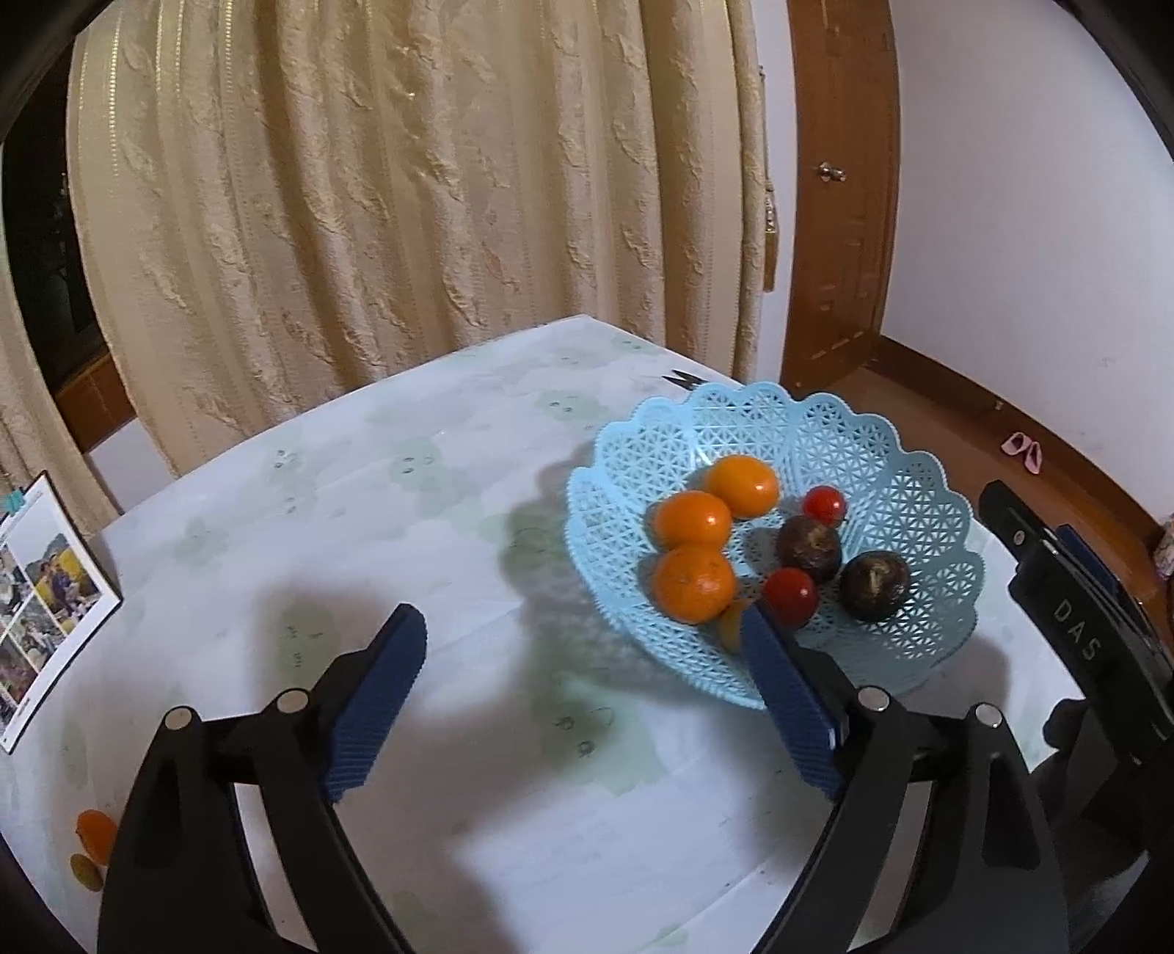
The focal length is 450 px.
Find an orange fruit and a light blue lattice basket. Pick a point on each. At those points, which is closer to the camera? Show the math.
Orange fruit: at (695, 584), depth ≈ 19.3 cm
Light blue lattice basket: at (902, 508), depth ≈ 21.5 cm
Comparison: 19.3 < 21.5
Answer: orange fruit
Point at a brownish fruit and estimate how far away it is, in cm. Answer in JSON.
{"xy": [808, 544], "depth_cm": 20.6}
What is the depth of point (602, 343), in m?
0.468
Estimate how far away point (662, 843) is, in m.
0.133
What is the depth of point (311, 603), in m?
0.234
